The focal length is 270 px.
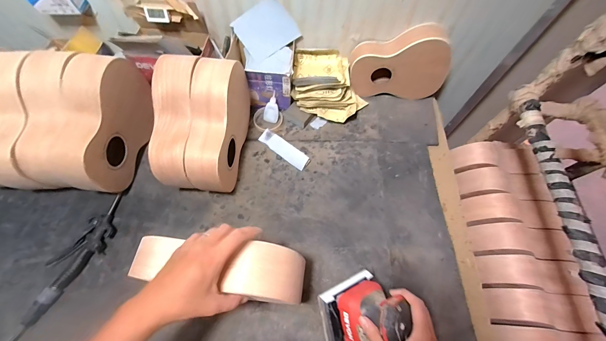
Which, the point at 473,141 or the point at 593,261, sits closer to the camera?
the point at 593,261

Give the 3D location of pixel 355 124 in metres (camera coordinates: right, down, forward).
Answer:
(0.156, -0.135, 0.804)

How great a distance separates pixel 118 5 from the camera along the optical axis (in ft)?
2.229

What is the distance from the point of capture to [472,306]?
586 millimetres

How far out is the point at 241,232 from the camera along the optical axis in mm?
383

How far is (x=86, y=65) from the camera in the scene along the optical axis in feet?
1.828

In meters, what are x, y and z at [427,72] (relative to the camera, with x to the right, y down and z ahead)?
(0.349, -0.274, 0.765)

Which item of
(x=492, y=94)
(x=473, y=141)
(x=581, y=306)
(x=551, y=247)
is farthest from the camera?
(x=492, y=94)

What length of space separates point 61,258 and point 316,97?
710 mm

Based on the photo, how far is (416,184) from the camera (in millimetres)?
723

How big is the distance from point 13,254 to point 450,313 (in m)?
0.957

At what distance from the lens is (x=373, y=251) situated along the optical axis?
642 mm

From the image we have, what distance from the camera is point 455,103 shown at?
0.959 m

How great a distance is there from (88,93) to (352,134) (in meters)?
0.624

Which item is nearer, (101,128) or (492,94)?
(101,128)

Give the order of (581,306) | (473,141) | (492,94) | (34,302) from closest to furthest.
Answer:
(34,302), (581,306), (473,141), (492,94)

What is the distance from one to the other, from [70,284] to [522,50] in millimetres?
1254

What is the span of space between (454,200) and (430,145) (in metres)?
0.170

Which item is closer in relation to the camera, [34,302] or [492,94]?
[34,302]

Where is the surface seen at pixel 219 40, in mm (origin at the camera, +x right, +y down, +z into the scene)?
(-238, -370, 779)

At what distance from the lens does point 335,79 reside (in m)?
0.737

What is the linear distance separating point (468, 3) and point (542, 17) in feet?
0.634

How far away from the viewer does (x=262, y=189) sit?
70.0 cm
